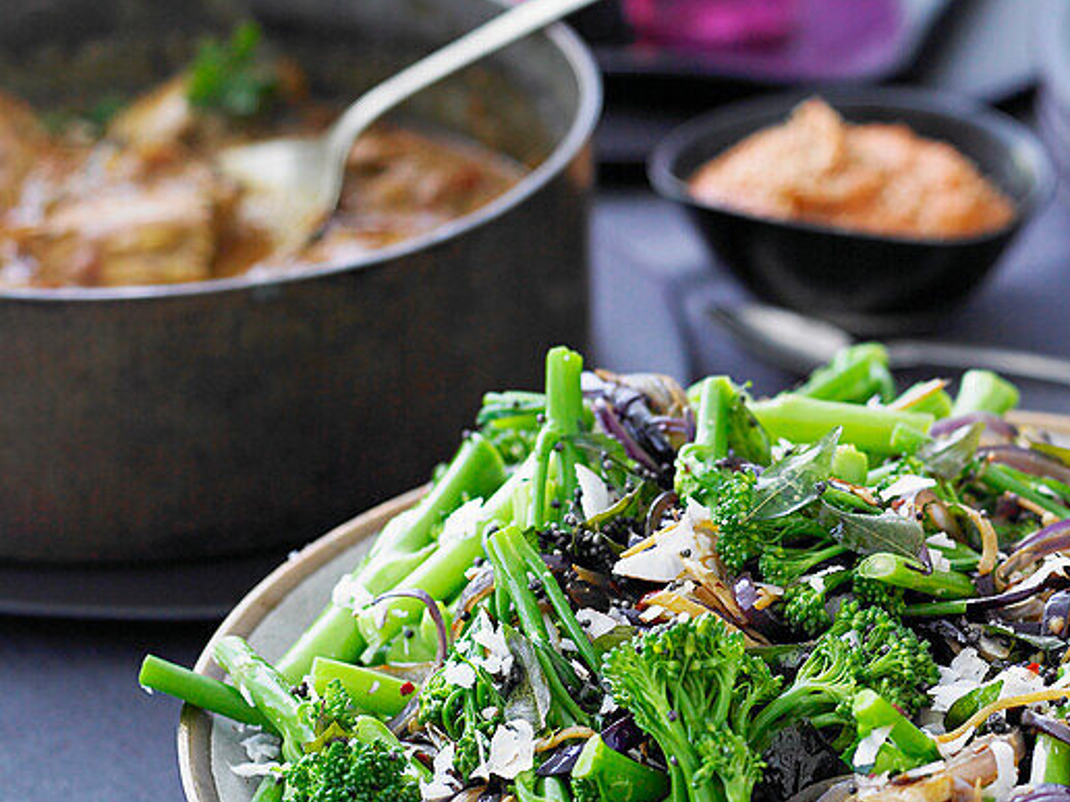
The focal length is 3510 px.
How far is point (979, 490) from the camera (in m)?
0.76
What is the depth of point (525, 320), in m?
0.88
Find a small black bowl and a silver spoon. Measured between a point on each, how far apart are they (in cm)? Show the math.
Small black bowl: pixel (859, 255), depth ≈ 96.4 cm
Silver spoon: pixel (324, 156), depth ≈ 100.2 cm
Gap in the image plane ≈ 15.5 cm
Depth gap = 100.2 − 96.4 = 3.8 cm
Total distance = √(gap in the image plane² + depth gap²) = √(15.5² + 3.8²) = 16.0 cm
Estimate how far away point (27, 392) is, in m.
0.83
